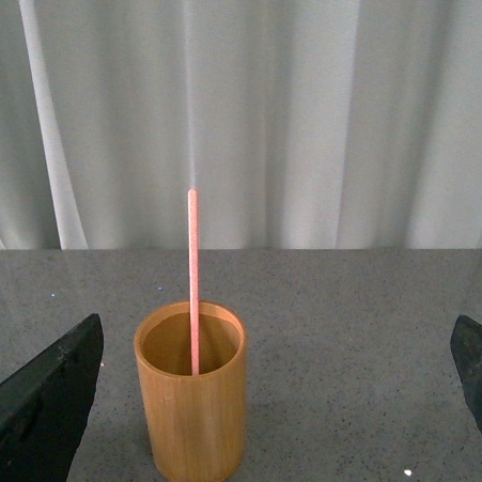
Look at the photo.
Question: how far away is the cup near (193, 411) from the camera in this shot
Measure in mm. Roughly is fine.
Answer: Close to 293 mm.

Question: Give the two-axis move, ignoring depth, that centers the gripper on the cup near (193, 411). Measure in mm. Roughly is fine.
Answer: 35 mm to the left and 186 mm down, then it's aligned.

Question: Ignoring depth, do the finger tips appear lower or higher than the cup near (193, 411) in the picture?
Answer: The finger tips are higher in the picture.

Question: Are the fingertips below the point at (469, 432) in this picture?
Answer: No.

